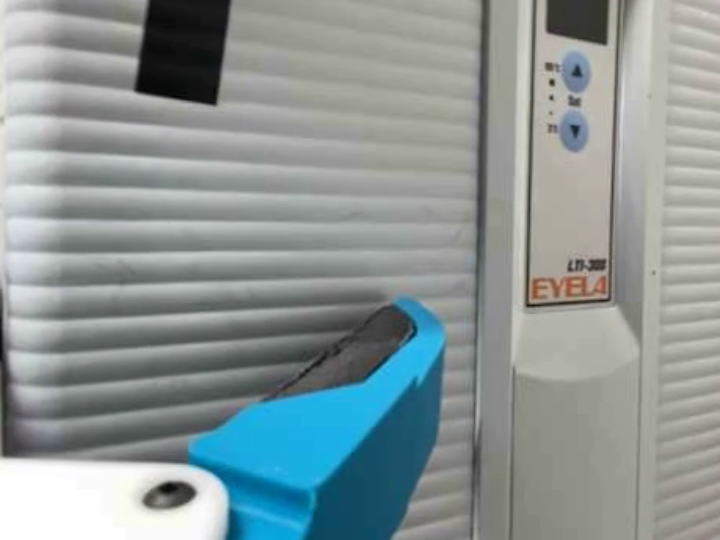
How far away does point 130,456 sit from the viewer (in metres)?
0.13

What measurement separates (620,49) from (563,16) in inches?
0.77

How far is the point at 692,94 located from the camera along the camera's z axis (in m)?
0.19

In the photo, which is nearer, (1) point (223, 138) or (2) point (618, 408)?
(1) point (223, 138)

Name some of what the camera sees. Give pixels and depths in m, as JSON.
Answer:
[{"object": "ridged door", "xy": [281, 175], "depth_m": 0.142}]

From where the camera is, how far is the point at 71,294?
0.414 feet

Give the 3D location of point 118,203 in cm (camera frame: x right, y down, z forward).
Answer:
(-4.3, -1.2, 12.8)

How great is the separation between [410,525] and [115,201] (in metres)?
0.10

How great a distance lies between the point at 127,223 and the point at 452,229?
0.232ft

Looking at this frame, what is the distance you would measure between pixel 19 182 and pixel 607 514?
0.16m

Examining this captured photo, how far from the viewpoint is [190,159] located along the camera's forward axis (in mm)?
133

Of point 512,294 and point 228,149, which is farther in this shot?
point 512,294

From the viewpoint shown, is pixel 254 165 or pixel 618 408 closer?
pixel 254 165

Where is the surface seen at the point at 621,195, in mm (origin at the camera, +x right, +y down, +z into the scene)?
(69, -20, 183)

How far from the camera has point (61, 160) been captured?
0.12 m

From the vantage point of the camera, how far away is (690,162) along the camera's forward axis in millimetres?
191

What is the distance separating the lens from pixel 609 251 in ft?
0.60

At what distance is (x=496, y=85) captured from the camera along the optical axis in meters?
0.16
